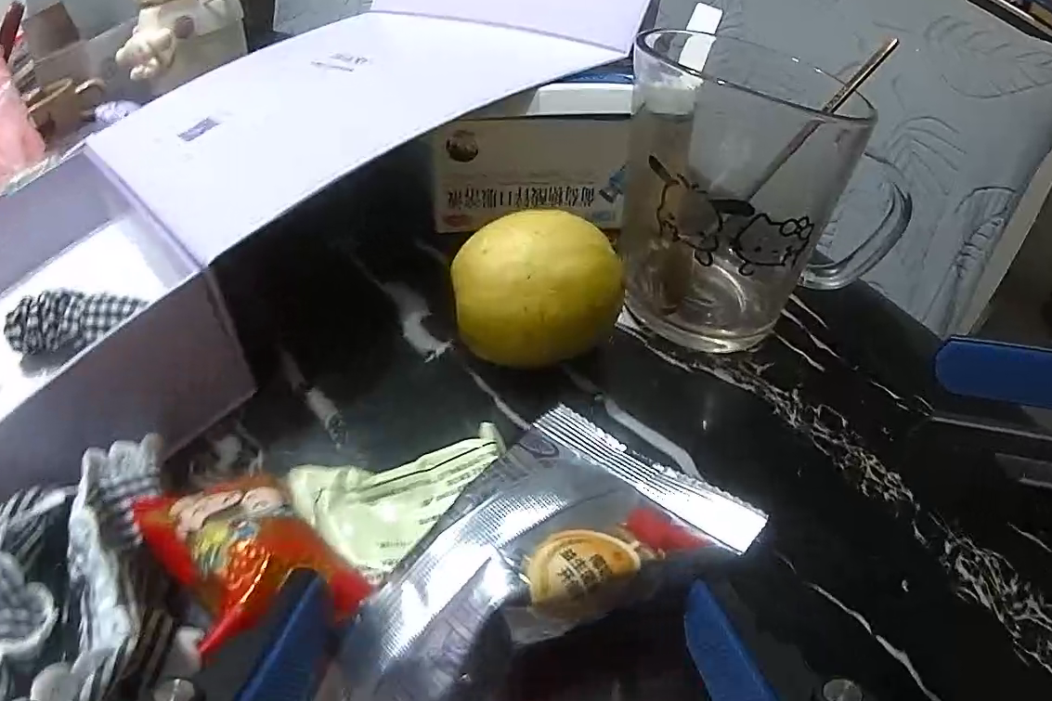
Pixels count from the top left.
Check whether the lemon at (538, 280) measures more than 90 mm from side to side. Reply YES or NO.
NO
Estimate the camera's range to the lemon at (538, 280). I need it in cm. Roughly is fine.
about 17 cm
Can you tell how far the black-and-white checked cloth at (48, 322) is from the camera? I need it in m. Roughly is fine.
about 0.19 m
